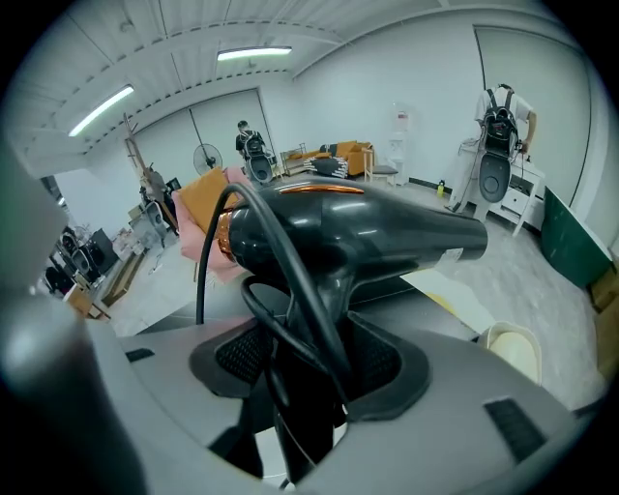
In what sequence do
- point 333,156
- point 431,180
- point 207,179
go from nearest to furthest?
1. point 207,179
2. point 431,180
3. point 333,156

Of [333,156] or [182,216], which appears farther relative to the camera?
[333,156]

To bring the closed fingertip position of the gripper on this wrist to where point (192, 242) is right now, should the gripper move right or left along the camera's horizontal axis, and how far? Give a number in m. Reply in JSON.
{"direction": "left", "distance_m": 0.749}

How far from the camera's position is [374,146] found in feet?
7.857

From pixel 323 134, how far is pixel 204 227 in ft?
12.209

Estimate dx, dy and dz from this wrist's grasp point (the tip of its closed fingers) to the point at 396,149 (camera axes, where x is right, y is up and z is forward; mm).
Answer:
(1378, 1566, 1790)

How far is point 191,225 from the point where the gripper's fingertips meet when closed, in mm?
1185

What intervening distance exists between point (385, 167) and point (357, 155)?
0.904 meters

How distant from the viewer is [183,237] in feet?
2.607

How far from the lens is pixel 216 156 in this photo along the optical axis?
2505mm

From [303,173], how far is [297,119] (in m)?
1.615

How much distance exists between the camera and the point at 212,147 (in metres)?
2.370

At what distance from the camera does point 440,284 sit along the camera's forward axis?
0.625 metres

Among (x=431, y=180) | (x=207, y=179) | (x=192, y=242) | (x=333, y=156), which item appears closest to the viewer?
(x=192, y=242)

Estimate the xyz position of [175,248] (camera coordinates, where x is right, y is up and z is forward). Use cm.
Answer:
(-243.6, -9.1, 209.3)

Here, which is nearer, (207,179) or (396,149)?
(207,179)

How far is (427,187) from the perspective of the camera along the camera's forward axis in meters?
1.971

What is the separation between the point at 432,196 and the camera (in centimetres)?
172.3

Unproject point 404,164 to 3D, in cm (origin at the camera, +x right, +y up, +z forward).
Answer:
(153.7, 128.9, 196.3)

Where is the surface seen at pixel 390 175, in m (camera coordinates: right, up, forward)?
(0.961, 0.824, 1.534)

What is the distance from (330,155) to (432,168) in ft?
7.160

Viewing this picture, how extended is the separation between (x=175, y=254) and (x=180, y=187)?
1529 mm

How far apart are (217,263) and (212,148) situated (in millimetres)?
2953

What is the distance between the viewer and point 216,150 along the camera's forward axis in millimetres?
2428

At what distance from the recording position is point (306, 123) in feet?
11.299
